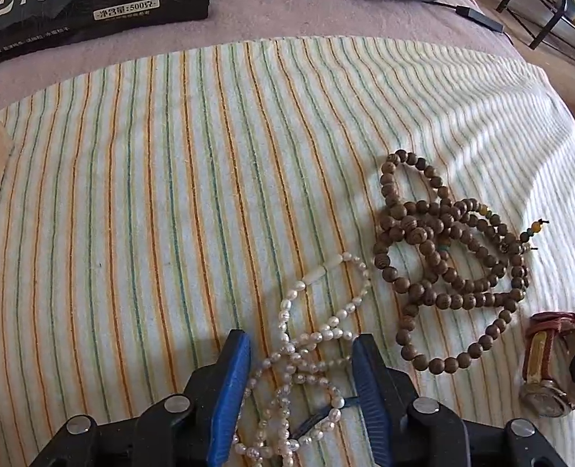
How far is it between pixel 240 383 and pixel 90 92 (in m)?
0.17

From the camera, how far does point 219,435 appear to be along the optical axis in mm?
64

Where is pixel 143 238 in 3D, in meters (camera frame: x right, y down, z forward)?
(-0.058, 0.001, 0.126)

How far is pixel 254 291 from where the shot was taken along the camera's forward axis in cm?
12.5

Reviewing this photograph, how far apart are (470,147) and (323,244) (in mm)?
120

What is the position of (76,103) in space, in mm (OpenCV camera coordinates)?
(-116, -74, 148)

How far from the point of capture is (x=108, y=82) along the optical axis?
0.15 metres

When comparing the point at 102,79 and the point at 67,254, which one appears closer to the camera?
the point at 67,254

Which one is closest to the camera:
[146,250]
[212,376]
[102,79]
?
[212,376]

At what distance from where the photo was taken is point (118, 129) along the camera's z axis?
0.14 meters

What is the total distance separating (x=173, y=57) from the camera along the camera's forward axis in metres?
0.17

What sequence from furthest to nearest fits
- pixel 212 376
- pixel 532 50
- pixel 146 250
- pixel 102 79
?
pixel 532 50
pixel 102 79
pixel 146 250
pixel 212 376

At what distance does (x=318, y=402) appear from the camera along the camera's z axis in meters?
0.11

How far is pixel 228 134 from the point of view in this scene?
152 millimetres

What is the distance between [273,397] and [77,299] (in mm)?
85

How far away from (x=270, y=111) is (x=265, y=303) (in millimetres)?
96

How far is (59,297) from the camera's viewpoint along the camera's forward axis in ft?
0.36

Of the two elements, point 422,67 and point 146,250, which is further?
point 422,67

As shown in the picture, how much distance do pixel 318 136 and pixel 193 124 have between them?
0.201ft

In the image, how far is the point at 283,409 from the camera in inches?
4.28

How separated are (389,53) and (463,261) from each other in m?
0.15

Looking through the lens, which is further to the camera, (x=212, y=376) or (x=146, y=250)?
(x=146, y=250)

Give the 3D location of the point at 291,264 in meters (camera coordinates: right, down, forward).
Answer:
(0.002, 0.012, 0.132)
